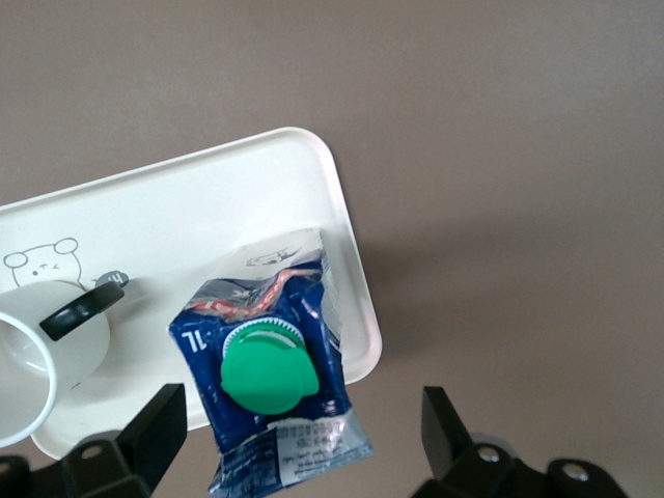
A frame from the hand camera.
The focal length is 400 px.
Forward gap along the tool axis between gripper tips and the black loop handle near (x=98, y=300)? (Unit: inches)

Estimated 4.6 inches.

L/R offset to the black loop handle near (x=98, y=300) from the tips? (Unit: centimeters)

15.2 centimeters to the left, roughly.

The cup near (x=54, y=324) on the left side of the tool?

yes

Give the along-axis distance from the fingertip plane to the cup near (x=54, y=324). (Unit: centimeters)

9.5 centimeters forward.

